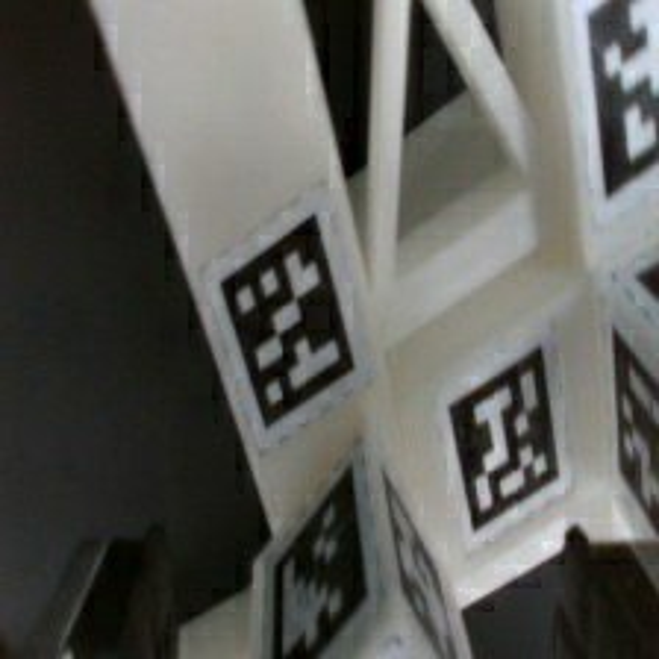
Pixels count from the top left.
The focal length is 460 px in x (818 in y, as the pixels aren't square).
measured depth of the surface at (x=536, y=366) (cm) = 9.4
measured depth of the surface at (x=139, y=504) (cm) = 21.2
measured depth of the surface at (x=125, y=478) (cm) = 20.8
measured depth of the surface at (x=7, y=348) (cm) = 19.0
measured depth of the surface at (x=439, y=613) (cm) = 8.3
measured depth of the surface at (x=45, y=92) (cm) = 16.9
spatial distance the surface at (x=439, y=613) to the surface at (x=45, y=92) (cm) = 16.9
